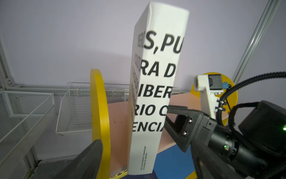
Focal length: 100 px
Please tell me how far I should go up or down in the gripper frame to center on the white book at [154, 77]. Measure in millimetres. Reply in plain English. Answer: The TCP, moving up or down in the tool frame to center on the white book at [154, 77], needs to go 49mm up.
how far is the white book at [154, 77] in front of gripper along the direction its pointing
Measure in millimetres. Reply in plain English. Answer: Along the gripper's pointing direction, the white book at [154, 77] lies ahead of the fingertips by 40mm.
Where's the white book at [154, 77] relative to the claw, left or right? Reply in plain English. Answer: Relative to the end effector, the white book at [154, 77] falls on the right.
